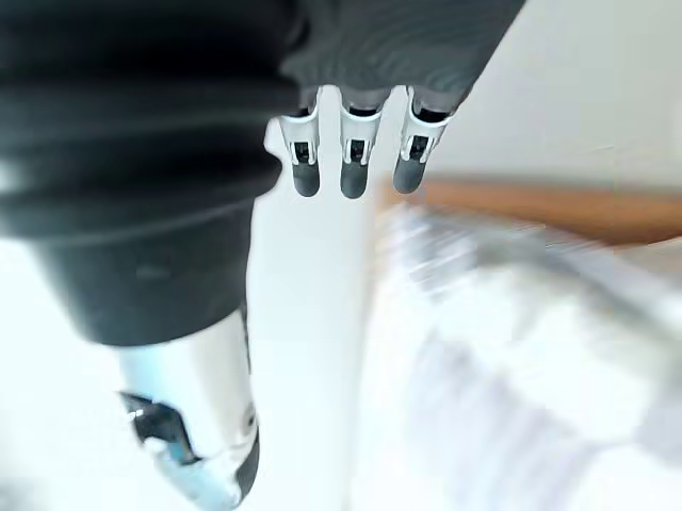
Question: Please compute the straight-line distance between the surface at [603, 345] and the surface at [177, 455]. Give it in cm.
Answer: 21.8 cm

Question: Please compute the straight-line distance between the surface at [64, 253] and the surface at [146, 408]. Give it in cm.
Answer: 3.7 cm

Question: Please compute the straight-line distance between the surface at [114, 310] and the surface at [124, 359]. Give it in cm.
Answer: 1.4 cm

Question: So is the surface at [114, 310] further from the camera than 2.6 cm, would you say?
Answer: yes

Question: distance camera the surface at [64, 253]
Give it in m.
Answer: 0.052 m

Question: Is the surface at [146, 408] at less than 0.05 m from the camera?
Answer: no

